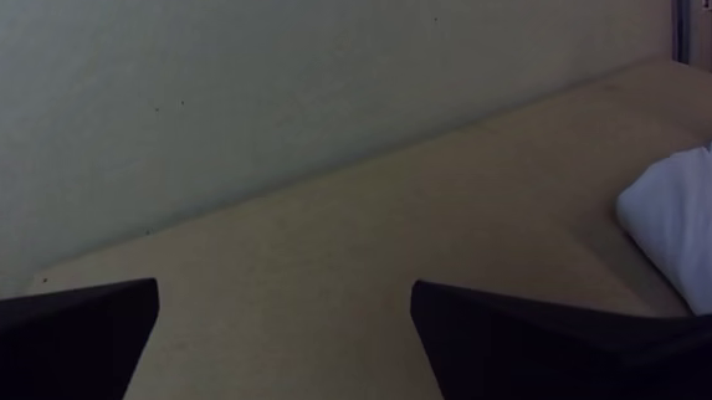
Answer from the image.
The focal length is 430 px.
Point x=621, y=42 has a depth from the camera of 0.689m.
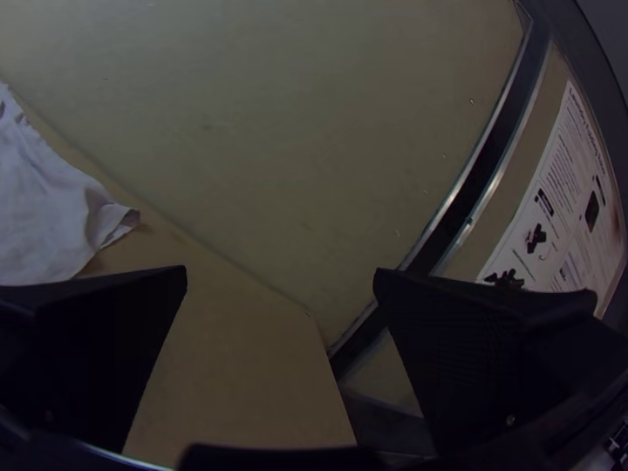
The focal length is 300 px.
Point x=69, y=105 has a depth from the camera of 0.418m.
